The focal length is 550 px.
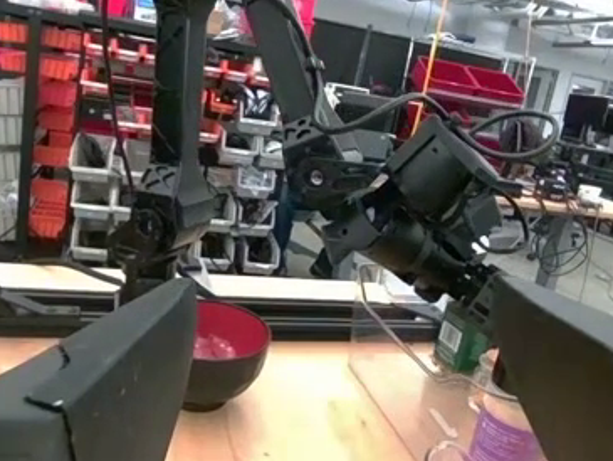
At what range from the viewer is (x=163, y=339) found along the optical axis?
0.087 m

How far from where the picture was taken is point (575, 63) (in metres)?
5.123

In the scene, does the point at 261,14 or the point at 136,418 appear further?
the point at 261,14

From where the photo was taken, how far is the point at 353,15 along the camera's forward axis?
199.02 inches

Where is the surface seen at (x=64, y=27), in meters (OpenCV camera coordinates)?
(-1.041, -0.871, 2.254)

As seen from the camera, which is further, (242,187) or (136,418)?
(242,187)

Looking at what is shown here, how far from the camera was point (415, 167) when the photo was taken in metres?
0.443

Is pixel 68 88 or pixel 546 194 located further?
pixel 546 194

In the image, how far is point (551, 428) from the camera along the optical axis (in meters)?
0.089

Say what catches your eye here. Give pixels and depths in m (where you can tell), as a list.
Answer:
- clear bin [413,362]
- purple-labelled bottle [501,441]: 0.406 m

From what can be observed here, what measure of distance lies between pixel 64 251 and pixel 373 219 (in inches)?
88.68

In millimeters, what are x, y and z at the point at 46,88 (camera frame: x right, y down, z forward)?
(-1153, -629, 2330)

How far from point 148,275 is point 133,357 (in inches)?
19.42

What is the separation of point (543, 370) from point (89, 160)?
2.269 metres

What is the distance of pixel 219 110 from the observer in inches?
82.08

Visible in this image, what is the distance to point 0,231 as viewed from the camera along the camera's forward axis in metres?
2.526

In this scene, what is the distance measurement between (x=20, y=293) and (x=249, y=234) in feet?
5.656

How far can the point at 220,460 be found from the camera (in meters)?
0.418
